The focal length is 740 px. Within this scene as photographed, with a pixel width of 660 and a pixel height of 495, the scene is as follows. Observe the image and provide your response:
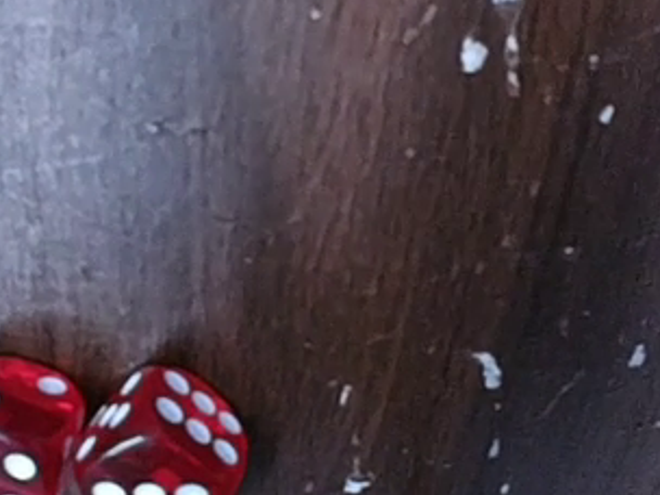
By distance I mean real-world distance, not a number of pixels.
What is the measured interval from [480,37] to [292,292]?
37 mm

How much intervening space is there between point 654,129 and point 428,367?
0.041m

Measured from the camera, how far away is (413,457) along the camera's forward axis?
3.87 inches

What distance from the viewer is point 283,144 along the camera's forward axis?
0.081 metres

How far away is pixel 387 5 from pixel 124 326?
5.0 cm

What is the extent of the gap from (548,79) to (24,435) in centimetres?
7.3

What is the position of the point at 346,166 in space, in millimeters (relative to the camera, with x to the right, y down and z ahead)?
(2, -9, 83)

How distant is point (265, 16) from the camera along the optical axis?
0.250 ft

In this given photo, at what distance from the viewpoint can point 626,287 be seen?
0.297ft

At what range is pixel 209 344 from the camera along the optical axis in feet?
0.296

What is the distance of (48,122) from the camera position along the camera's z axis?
7.9 cm

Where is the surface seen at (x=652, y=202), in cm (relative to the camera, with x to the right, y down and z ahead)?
(4.0, -0.5, 8.6)

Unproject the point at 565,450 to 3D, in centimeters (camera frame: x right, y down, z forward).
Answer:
(3.4, 2.9, 9.9)

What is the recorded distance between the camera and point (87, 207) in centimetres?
8.3

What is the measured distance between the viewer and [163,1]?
7.5cm

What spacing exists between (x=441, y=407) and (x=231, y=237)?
3.6 cm

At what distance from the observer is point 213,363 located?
3.59 inches
